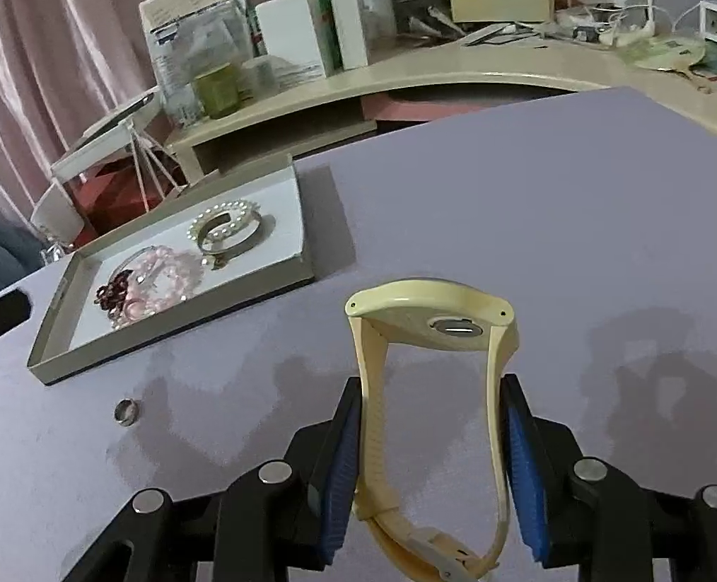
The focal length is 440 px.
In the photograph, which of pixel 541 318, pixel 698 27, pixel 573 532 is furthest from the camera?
pixel 698 27

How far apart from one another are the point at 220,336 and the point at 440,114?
1.870 feet

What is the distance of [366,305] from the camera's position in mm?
117

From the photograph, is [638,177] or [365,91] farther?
[365,91]

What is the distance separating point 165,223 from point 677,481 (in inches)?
19.82

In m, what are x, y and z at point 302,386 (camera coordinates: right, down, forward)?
(-0.034, 0.056, 0.255)

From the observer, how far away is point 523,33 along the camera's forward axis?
742mm

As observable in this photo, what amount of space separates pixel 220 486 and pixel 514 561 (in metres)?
0.158

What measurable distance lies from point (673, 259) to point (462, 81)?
20.72 inches

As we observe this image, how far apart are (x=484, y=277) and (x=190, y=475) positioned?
0.224 meters

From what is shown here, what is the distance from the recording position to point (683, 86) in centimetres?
44.6

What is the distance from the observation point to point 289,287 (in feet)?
1.063

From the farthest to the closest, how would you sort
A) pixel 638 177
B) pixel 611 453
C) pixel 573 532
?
pixel 638 177 → pixel 611 453 → pixel 573 532

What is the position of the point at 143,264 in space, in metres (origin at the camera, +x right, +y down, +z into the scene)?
(-0.228, -0.026, 0.420)

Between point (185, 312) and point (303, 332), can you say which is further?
point (185, 312)

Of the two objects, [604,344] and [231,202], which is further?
[231,202]

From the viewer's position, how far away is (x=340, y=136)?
0.803m

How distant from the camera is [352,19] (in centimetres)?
72.3

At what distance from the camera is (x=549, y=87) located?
0.561 meters

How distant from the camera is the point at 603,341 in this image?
215 millimetres

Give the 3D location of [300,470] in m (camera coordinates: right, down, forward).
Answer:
(-0.013, 0.036, 0.083)

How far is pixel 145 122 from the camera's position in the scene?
0.707m

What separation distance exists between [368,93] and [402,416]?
68.5 centimetres
